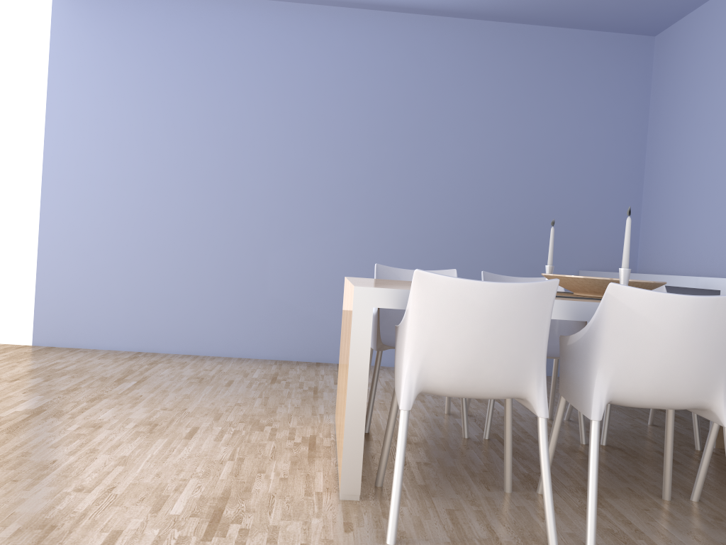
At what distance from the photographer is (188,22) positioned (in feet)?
15.4

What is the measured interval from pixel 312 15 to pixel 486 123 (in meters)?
1.54

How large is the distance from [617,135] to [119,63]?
3823mm

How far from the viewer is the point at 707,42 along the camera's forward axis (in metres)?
4.19

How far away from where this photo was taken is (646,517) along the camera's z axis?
214cm

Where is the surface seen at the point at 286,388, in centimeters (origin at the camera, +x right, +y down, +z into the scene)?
(-46, 70, 380)

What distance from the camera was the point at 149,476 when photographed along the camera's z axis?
220cm

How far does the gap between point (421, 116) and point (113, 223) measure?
2.45 metres

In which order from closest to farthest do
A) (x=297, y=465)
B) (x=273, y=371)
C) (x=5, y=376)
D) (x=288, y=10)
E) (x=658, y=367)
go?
(x=658, y=367)
(x=297, y=465)
(x=5, y=376)
(x=273, y=371)
(x=288, y=10)

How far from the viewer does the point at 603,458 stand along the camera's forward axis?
2794mm

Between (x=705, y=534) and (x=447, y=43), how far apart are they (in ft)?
12.5

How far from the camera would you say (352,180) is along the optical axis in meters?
4.78

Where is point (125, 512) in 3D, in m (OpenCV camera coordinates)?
(-0.72, 0.72, 1.90)

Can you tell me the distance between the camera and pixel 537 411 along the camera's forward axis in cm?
193

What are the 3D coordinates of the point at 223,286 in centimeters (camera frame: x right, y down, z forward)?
(-105, 10, 475)

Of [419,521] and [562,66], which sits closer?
[419,521]

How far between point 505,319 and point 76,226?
3.84 m

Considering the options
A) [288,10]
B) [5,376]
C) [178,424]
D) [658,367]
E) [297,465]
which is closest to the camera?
[658,367]

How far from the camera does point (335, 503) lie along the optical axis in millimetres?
2076

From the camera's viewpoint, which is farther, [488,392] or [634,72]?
[634,72]

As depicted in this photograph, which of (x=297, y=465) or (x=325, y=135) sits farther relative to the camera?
(x=325, y=135)

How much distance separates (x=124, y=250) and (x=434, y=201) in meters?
2.37

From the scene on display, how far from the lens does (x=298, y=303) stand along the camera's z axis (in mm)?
4781
